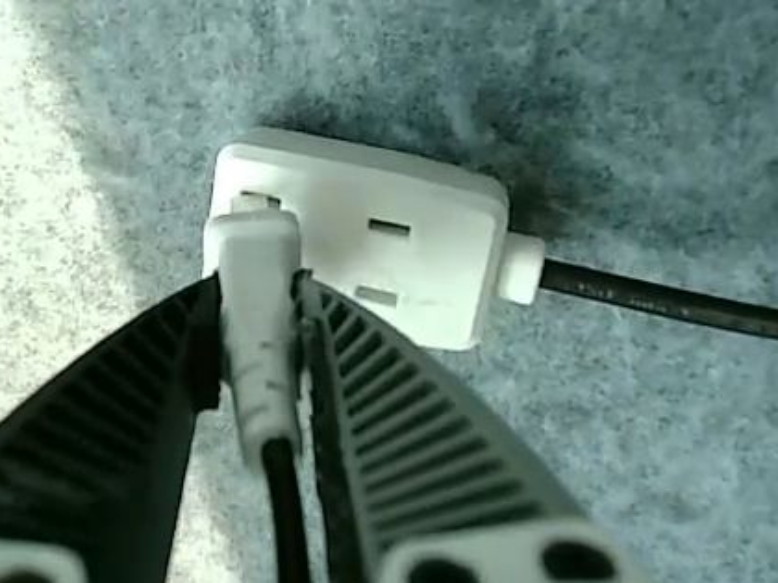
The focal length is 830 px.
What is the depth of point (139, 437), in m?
0.095
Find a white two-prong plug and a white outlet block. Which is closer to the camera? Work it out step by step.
White two-prong plug: pixel (254, 334), depth ≈ 11.9 cm
White outlet block: pixel (408, 261), depth ≈ 15.1 cm
Comparison: 11.9 < 15.1
Answer: white two-prong plug
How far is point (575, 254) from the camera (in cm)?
14.9
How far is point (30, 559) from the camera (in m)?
0.073
